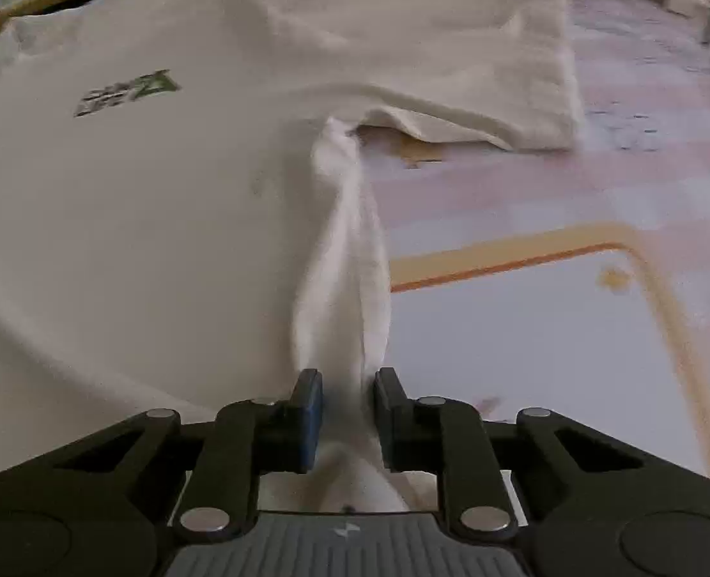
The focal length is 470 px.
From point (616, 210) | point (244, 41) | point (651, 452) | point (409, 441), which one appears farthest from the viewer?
point (244, 41)

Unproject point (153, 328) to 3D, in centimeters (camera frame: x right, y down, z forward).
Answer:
(-7.9, 1.6, 17.7)

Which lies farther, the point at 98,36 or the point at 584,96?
the point at 98,36

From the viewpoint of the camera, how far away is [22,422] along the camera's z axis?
158 millimetres

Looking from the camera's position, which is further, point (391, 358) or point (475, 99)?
point (475, 99)

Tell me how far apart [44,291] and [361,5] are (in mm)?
254

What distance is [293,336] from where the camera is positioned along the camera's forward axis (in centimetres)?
15.7

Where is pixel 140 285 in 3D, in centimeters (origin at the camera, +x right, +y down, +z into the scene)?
(-9.0, -0.1, 18.7)

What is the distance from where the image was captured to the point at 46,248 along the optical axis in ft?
0.670

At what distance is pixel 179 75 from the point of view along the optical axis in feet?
0.851

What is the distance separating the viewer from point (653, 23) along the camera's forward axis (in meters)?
0.276

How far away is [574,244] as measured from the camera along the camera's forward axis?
7.23 inches

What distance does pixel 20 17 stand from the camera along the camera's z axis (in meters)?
0.313

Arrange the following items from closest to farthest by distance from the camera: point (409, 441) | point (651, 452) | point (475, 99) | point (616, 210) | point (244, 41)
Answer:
1. point (409, 441)
2. point (651, 452)
3. point (616, 210)
4. point (475, 99)
5. point (244, 41)

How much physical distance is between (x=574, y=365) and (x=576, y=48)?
0.706 ft

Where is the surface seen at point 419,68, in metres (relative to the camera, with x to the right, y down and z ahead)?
(0.035, -0.117, 0.234)

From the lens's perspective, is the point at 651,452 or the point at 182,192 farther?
the point at 182,192

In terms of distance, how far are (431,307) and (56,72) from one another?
32.7 cm

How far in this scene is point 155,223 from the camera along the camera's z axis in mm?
204

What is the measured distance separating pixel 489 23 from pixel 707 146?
0.152 metres

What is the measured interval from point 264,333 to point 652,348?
0.486ft

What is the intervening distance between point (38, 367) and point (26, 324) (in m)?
0.026

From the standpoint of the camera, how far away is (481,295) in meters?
0.176
